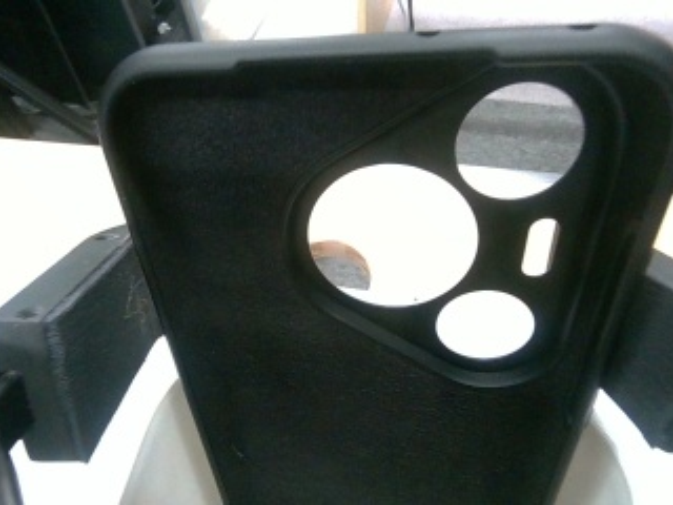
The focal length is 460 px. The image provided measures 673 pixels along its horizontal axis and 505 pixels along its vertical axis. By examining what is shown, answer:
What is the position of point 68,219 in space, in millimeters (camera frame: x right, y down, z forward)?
(-174, -21, 289)

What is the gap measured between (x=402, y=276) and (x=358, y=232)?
0.04m

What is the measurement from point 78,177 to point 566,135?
123.9 cm

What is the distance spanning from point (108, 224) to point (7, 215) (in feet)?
0.25

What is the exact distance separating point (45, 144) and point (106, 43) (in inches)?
43.70

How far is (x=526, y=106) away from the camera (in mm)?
1308

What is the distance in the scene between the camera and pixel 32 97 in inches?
47.17

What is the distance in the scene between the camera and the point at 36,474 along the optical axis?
0.590ft

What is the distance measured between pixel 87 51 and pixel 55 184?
1156mm

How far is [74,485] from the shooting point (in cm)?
17.7

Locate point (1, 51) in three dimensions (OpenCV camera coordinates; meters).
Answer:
(-0.866, -0.519, 1.136)

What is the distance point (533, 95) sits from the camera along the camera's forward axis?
1.33 meters

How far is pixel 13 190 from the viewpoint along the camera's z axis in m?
0.31

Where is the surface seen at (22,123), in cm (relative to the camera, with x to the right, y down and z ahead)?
(-92.6, -38.1, 130.0)

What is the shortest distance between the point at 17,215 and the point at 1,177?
0.05 m

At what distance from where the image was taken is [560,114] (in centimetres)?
127.9

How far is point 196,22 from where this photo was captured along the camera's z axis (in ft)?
4.39

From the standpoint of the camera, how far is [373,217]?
0.27 meters
